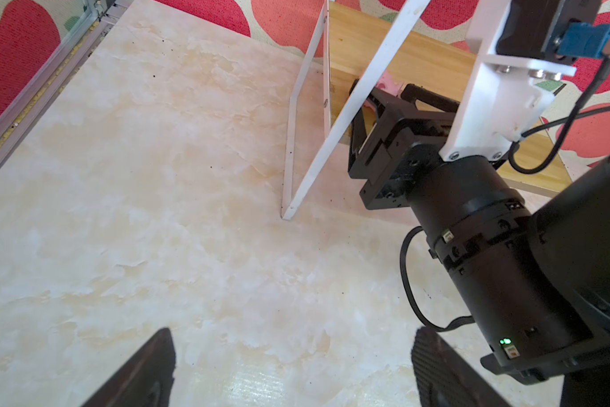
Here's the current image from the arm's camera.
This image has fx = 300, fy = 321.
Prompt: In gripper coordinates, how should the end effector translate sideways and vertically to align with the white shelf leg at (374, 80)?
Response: right 5.7 centimeters, up 4.7 centimeters

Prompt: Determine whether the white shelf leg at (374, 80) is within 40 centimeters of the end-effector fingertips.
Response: yes

